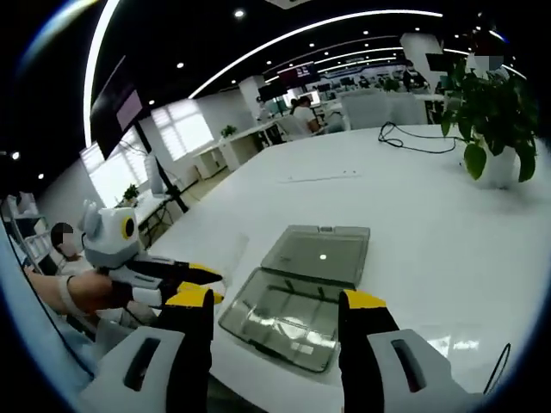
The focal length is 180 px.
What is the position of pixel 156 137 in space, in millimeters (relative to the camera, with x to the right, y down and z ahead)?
(-3173, -1937, 3775)

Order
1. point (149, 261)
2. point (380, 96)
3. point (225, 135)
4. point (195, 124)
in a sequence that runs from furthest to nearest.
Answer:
1. point (195, 124)
2. point (225, 135)
3. point (380, 96)
4. point (149, 261)

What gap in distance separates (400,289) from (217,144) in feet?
13.877

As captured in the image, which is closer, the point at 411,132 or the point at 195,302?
the point at 195,302

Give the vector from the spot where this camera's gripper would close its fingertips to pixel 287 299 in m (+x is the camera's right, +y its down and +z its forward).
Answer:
(0.014, 0.078, 0.134)

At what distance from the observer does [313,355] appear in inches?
6.69

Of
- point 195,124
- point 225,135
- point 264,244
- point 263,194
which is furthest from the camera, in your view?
point 195,124

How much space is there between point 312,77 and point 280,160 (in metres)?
2.128

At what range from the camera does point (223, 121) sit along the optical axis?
520.2 cm

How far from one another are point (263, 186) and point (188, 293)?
0.611m

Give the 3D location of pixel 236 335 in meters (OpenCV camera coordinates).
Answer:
(-0.051, 0.162, 0.190)

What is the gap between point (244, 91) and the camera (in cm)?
486.7

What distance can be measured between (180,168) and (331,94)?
5226 millimetres

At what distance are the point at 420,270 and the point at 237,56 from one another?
5.147 m

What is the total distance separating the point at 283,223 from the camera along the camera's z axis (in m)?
0.438

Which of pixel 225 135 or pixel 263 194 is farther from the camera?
pixel 225 135

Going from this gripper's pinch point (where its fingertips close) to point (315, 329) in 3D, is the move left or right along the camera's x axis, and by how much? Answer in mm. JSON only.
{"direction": "right", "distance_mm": 49}

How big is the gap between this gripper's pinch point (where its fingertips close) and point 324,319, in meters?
0.136

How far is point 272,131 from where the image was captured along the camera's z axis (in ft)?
12.961

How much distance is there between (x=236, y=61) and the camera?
10.993 ft

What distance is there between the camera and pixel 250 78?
14.901 ft

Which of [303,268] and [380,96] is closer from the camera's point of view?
[303,268]

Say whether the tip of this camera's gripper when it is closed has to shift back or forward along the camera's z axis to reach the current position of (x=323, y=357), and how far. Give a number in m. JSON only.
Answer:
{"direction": "forward", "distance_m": 0.038}

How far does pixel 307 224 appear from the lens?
398 mm

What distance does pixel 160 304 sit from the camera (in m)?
0.136

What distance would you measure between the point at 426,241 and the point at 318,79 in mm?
2732

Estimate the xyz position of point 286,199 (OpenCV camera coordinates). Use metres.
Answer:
(0.029, -0.033, 0.531)
